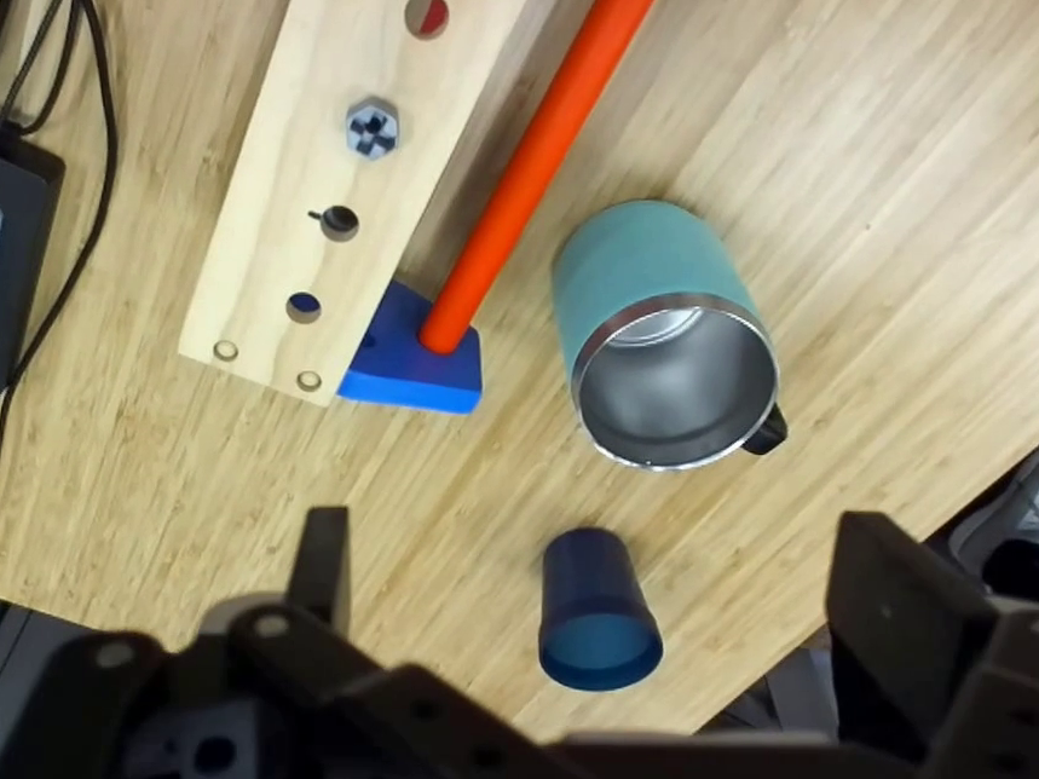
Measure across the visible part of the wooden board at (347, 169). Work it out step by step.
True size ≈ 6.9 cm
Opposite edges: (250, 122), (425, 207)
Size in the image = sqrt((425 - 250)^2 + (207 - 122)^2) = 195 px
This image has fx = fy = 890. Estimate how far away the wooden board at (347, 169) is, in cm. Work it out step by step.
Depth = focal length * true size / size in the image = 890 * 6.9 / 195 = 31.5 cm
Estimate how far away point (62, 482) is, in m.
0.580
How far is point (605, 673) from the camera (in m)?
0.560
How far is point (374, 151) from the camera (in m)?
0.307
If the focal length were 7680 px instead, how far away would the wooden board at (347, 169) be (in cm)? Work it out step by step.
Depth = focal length * true size / size in the image = 7680 * 6.9 / 195 = 271.8 cm
